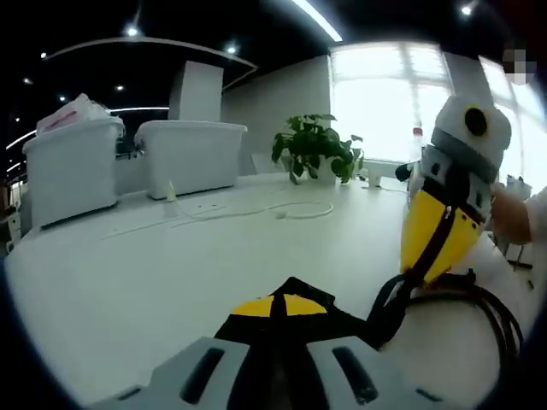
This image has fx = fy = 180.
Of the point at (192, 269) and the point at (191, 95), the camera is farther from the point at (191, 95).
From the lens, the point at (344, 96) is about 2.0 m away.
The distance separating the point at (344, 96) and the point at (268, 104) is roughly 1.4 m.
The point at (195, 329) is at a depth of 0.1 m.
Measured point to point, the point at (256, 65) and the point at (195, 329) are 3.7 m apart.
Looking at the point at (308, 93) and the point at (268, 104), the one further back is the point at (268, 104).
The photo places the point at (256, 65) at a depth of 2.6 m.
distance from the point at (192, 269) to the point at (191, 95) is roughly 2.9 m
